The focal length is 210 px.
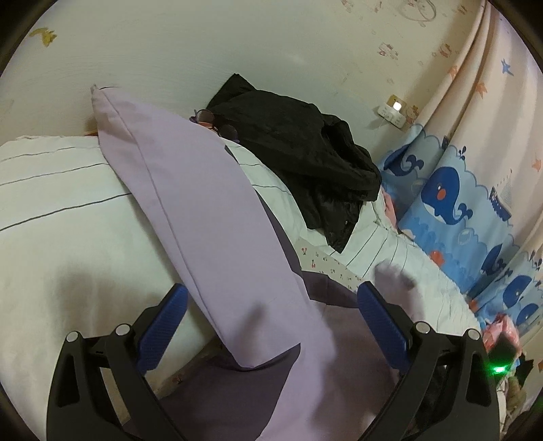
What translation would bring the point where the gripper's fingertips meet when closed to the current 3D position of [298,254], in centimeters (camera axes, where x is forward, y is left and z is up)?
(29.8, -5.4, -1.7)

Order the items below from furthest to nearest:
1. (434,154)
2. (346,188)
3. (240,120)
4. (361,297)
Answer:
(434,154) → (346,188) → (240,120) → (361,297)

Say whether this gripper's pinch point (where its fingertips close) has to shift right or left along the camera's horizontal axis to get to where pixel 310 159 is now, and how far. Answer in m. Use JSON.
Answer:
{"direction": "right", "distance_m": 0.088}

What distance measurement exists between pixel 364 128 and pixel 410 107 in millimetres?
305

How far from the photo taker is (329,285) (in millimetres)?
322

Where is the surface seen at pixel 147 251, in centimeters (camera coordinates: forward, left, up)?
(15.5, 10.5, -2.0)

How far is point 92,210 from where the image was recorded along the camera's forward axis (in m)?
0.122

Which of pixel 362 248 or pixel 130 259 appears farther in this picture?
pixel 362 248

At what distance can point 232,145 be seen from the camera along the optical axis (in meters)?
0.395

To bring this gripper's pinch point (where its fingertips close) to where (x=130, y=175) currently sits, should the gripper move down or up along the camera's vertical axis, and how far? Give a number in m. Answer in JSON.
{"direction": "up", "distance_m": 0.083}

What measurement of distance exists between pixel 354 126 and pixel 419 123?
0.370 meters

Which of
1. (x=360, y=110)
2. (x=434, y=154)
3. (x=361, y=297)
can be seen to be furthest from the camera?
(x=360, y=110)

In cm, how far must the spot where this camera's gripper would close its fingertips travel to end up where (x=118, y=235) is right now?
12.8

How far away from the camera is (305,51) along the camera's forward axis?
0.546 m

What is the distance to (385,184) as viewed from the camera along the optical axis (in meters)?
0.927

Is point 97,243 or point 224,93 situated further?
point 224,93

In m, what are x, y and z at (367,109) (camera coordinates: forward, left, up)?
(0.928, -0.515, 0.648)

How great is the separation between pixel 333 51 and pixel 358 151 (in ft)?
1.686

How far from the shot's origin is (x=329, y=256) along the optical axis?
49.1 centimetres

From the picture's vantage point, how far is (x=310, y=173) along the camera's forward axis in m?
0.495

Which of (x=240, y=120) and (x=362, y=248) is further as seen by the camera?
(x=362, y=248)

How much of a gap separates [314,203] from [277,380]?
0.458 metres

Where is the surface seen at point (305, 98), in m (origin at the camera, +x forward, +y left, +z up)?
(0.779, -0.142, 0.562)

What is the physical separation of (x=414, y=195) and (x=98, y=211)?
3.502 feet

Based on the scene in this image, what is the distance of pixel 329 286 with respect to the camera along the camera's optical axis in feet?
1.052

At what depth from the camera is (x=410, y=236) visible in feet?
2.717

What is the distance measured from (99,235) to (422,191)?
1025 mm
